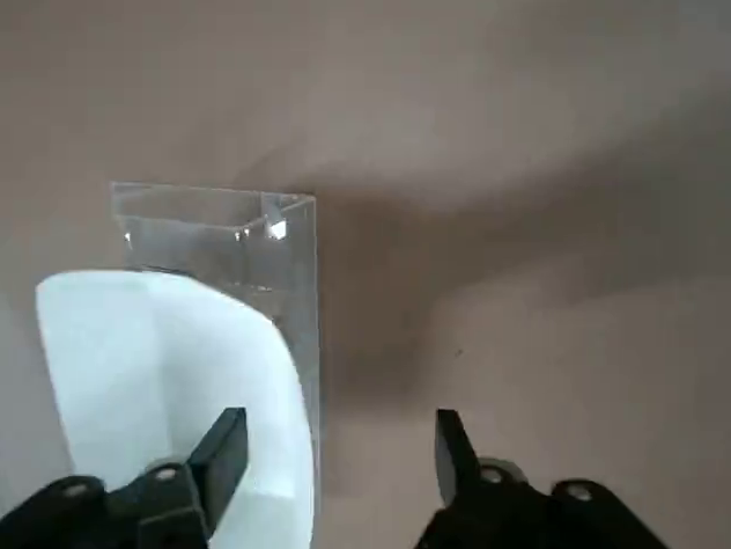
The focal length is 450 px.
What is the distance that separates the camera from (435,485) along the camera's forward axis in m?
0.30

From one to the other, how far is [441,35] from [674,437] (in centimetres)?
24.0

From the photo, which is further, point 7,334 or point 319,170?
point 7,334

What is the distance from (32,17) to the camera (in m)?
0.28

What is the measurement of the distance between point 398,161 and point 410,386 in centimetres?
13.6

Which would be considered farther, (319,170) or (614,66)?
(319,170)

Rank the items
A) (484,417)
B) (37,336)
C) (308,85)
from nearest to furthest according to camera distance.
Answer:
1. (308,85)
2. (484,417)
3. (37,336)

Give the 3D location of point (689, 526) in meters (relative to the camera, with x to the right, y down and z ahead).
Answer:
(0.183, 0.142, 0.249)

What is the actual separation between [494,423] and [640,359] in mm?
88

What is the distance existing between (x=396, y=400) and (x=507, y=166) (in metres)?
0.16

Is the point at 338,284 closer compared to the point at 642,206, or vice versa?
the point at 642,206

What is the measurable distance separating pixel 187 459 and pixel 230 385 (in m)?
0.08

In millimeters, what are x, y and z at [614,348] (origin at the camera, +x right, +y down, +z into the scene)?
(130, 38, 232)

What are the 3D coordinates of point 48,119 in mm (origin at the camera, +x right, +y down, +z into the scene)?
(-216, -105, 304)

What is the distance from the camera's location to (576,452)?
0.26 meters

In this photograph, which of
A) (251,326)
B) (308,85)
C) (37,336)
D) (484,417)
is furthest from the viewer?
(37,336)

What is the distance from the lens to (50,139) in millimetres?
307

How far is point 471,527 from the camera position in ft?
0.26

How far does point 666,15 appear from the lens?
0.18 m

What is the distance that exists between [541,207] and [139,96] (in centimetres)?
24.5

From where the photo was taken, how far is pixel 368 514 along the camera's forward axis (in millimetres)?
326

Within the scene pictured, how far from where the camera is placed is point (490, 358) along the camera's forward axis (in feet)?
0.84

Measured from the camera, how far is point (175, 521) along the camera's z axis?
7.9 centimetres
